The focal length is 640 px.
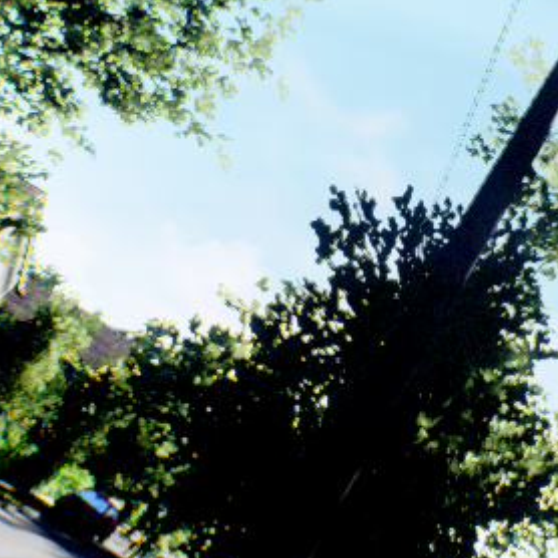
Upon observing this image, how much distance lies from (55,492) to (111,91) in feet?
80.0

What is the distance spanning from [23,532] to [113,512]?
10.2 meters

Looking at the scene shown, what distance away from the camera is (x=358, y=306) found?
5244 millimetres

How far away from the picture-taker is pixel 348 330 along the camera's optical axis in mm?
5588

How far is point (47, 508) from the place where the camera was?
101 feet

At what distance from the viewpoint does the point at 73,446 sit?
1122 inches

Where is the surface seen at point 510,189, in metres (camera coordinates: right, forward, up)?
(1.46, 3.75, 0.56)

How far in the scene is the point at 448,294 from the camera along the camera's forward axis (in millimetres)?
3469

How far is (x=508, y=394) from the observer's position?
613cm

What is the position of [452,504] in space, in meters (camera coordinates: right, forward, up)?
(1.46, 5.20, -1.82)

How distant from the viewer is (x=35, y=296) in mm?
67187

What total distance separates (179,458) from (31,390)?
17679 mm

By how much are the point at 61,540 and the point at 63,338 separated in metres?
7.94

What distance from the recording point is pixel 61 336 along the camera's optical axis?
22681 millimetres

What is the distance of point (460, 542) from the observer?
508cm

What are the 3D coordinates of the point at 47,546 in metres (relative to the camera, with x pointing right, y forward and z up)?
(-6.74, 22.31, -8.14)
